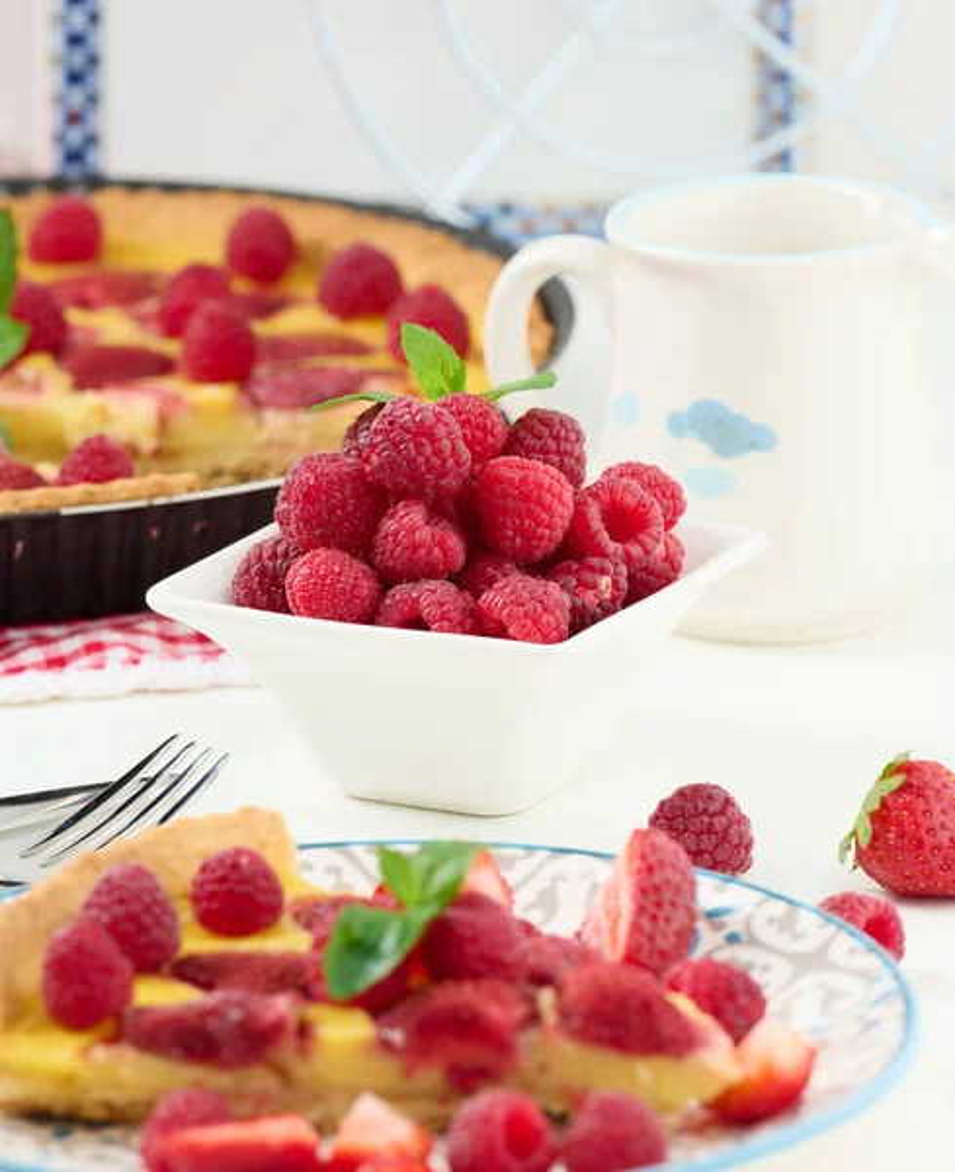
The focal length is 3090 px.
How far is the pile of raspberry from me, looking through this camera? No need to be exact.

~26in

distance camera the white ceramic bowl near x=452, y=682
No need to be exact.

~25in

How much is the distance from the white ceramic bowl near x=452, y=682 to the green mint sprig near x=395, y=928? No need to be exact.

~5in

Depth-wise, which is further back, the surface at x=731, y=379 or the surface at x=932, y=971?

the surface at x=731, y=379

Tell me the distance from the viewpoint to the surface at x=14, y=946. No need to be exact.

~21in

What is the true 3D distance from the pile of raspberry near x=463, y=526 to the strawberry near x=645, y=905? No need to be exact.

~5in

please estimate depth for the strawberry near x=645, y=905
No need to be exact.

~22in

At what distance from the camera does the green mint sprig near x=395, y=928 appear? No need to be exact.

~21in

